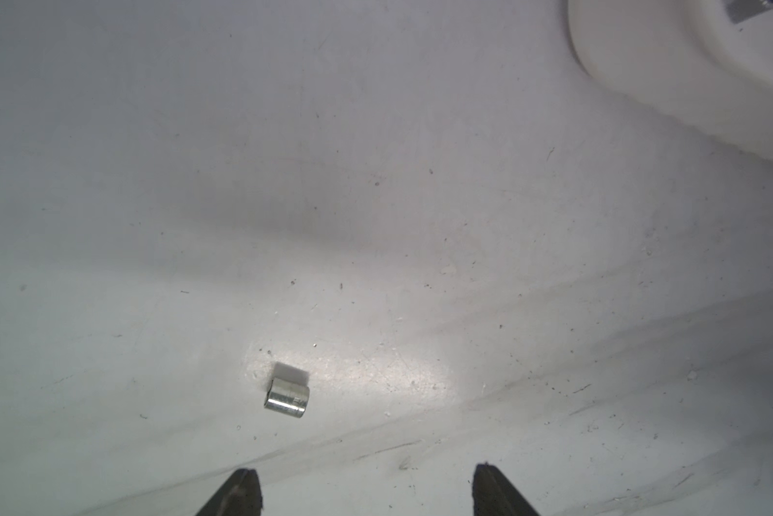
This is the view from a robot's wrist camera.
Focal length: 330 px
Please check if the fingers are aligned to the short shiny steel socket within 0.02 metres.
No.
depth of the short shiny steel socket
Reply in plain English.
It's 0.167 metres away.
